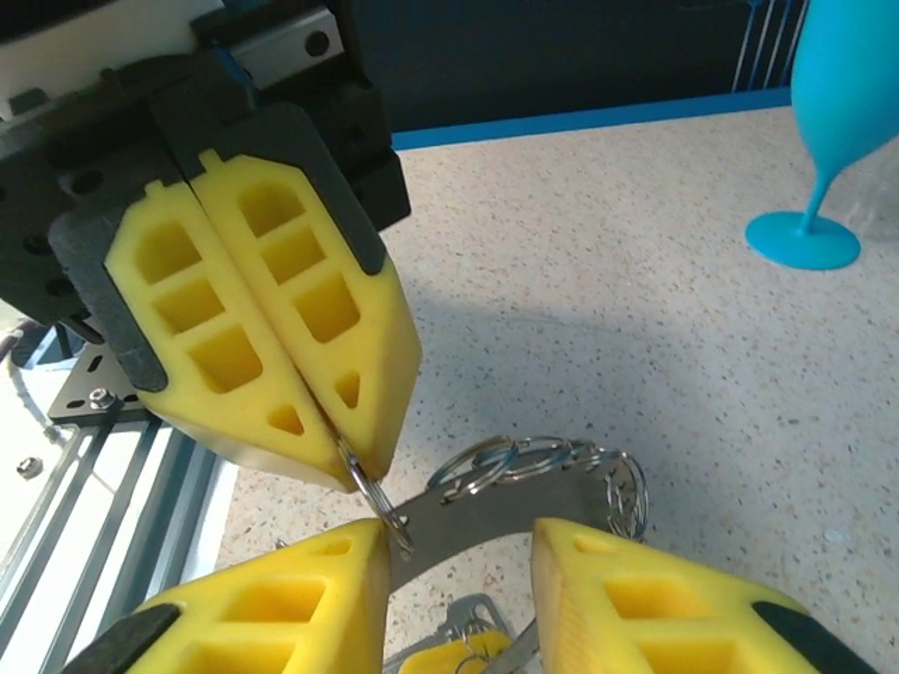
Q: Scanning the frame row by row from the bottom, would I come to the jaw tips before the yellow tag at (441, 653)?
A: no
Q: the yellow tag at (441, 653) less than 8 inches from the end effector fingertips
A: yes
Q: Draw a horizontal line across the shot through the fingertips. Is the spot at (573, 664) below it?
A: yes
